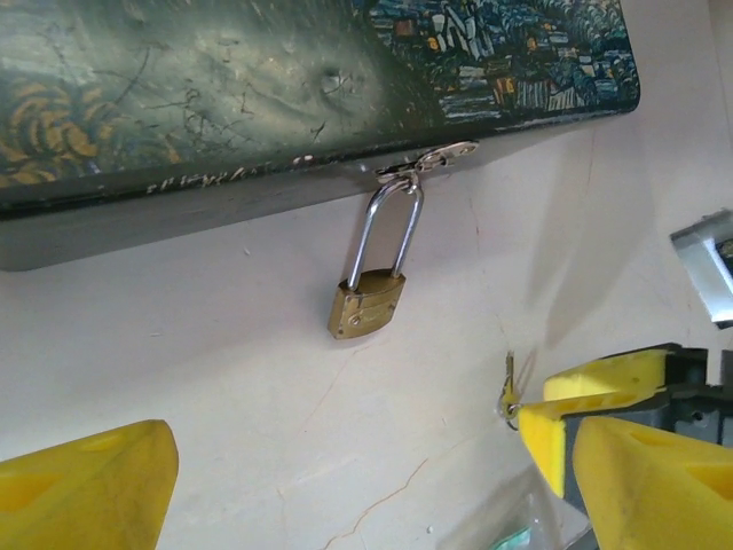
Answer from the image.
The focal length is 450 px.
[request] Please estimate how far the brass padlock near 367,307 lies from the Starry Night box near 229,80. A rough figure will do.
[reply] Approximately 11 centimeters.
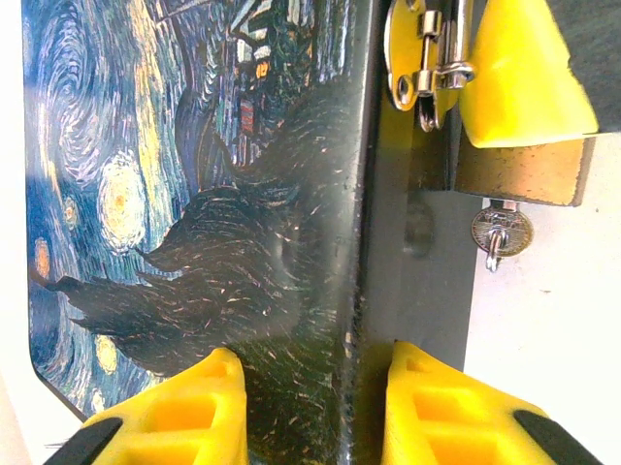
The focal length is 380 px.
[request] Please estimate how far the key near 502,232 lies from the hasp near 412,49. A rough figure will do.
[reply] Approximately 8 centimeters.
